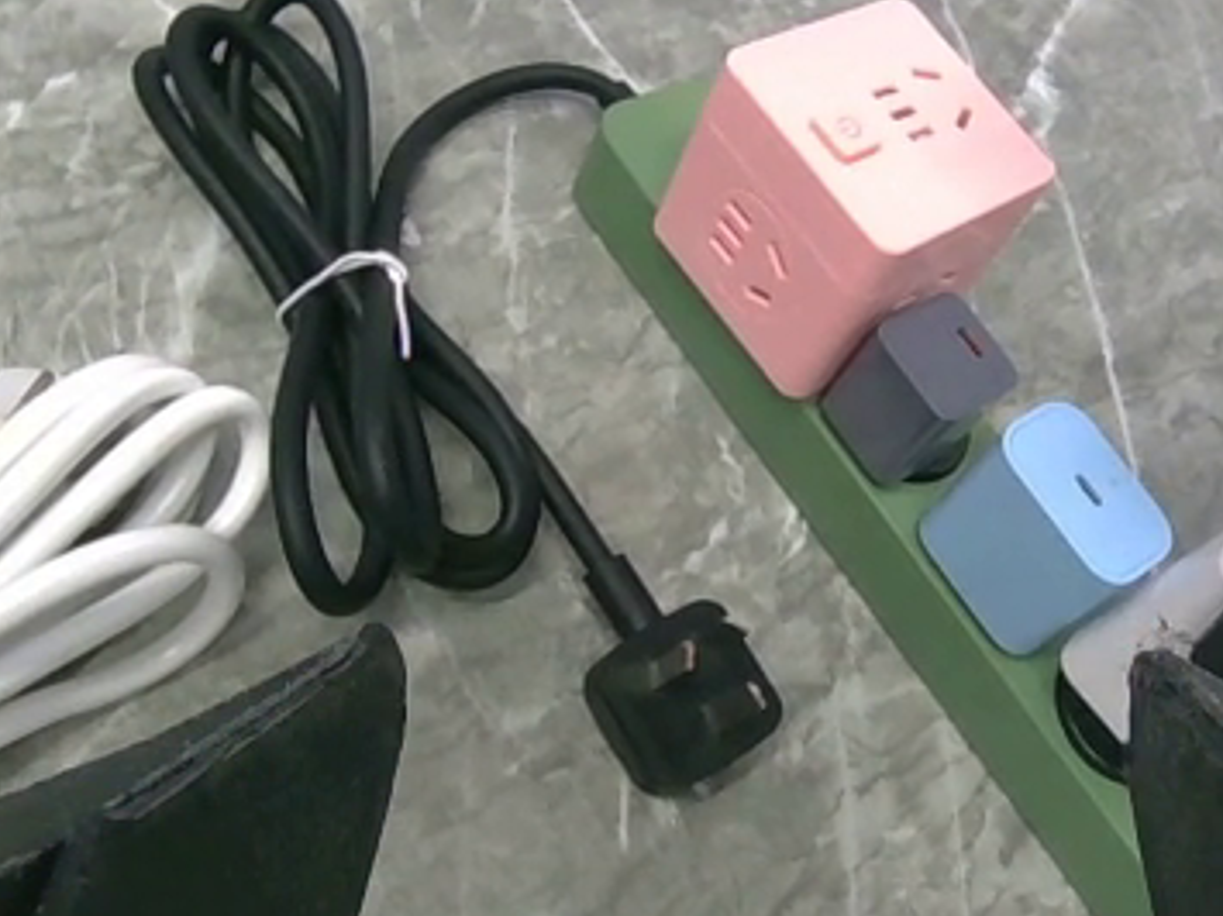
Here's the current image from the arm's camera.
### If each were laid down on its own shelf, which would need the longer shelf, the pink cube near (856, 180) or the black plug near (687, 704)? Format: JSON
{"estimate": "the pink cube"}

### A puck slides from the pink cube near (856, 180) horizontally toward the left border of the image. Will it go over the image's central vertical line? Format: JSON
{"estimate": "yes"}

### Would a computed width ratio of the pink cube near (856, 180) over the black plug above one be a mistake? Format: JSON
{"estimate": "no"}

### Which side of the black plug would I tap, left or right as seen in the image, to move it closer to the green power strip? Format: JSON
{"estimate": "left"}

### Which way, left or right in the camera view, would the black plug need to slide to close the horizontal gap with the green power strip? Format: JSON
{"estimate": "right"}

